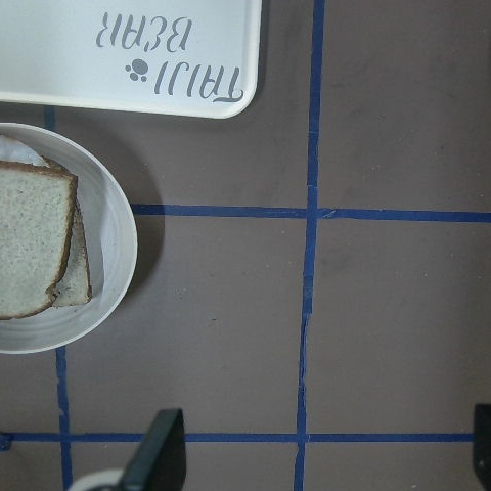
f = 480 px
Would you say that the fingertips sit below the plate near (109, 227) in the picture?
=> Yes
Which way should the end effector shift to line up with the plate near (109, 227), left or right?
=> Left
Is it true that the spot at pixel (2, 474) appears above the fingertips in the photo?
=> No
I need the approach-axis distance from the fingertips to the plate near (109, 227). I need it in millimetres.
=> 286 millimeters
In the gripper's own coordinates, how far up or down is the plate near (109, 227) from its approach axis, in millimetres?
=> 43 millimeters up
